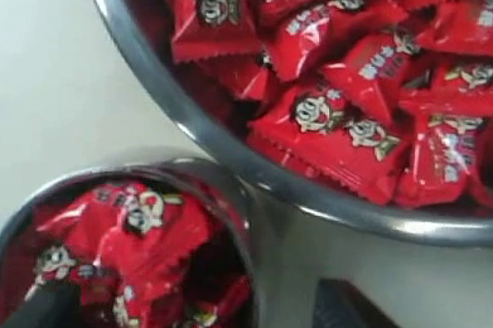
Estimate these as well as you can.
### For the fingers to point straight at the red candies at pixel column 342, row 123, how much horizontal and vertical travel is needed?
Right by 4.5 cm and up by 1.5 cm

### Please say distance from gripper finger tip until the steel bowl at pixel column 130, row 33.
9.6 cm

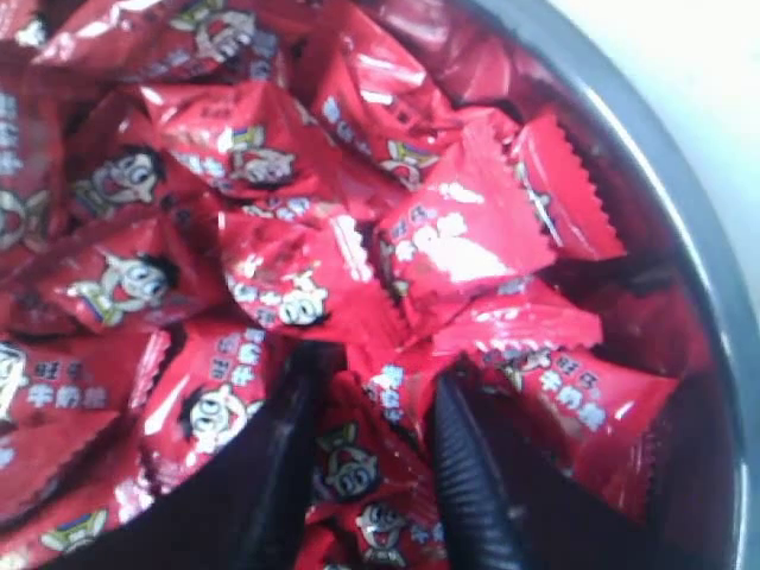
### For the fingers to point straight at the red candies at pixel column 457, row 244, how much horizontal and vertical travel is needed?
Right by 1.4 cm and up by 3.9 cm

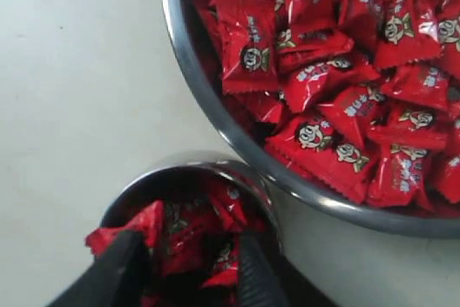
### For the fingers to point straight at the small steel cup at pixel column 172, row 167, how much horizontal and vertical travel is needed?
Left by 0.6 cm and up by 1.3 cm

